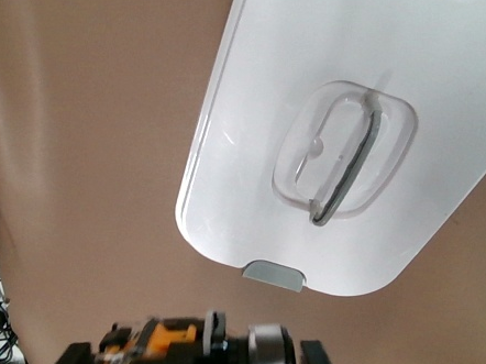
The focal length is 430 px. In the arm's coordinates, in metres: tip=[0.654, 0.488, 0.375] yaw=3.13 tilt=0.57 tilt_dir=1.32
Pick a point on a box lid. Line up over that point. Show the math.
Box lid: pixel (254, 133)
Spot straight below the gripper: (247, 105)
Error right in the picture ≈ 0.006 m
Error up in the picture ≈ -0.025 m
Picture right, in the arm's axes = (cos(yaw), sin(yaw)) = (cos(3.13), sin(3.13)) = (-1.000, 0.012)
Picture up, in the arm's axes = (-sin(yaw), cos(yaw)) = (-0.012, -1.000)
Move = error right × picture right + error up × picture up = 0.006 × (-1.000, 0.012) + (-0.025) × (-0.012, -1.000) = (-0.006, 0.025) m
New position = tip + move = (0.654, 0.488) + (-0.006, 0.025) = (0.648, 0.513) m
Distance to move = √((-0.006)² + 0.025²) = 0.026 m
Already lined up (within 0.02 m)? 0.026 ≥ 0.02, so no
